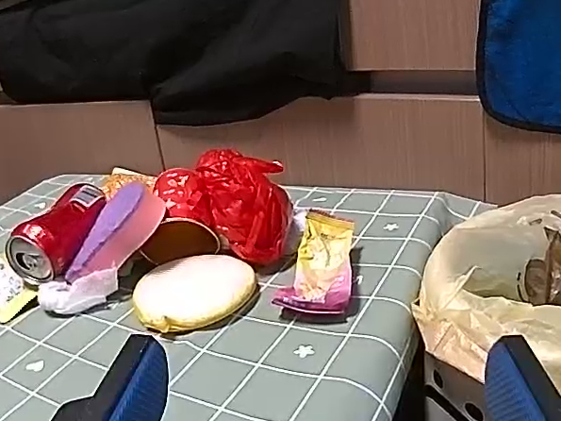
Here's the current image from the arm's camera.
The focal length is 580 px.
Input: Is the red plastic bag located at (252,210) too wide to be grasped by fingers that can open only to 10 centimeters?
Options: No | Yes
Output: No
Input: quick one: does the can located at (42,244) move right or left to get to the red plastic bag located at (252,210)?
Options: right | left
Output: right
